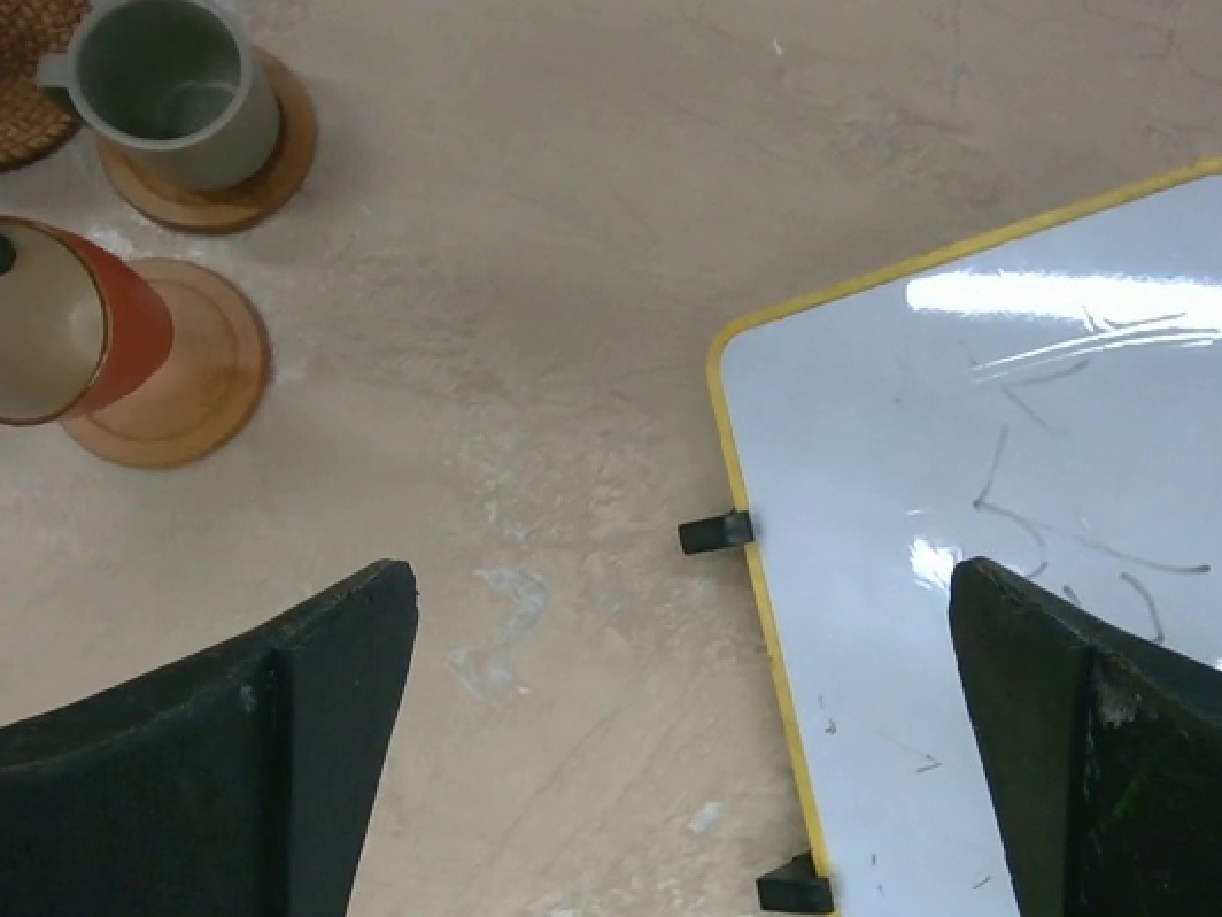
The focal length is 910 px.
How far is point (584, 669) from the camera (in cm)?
38.5
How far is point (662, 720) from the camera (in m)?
0.386
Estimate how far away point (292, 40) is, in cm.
40.6
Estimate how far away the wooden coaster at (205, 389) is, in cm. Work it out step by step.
Physical size ≈ 8.7 cm
Opposite edges: (137, 465), (219, 275)
Size in pixels = sqrt((219 - 137)^2 + (465 - 275)^2) = 207 px
Depth = focal length * physical size / size in pixels = 910 * 8.7 / 207 = 38.2 cm
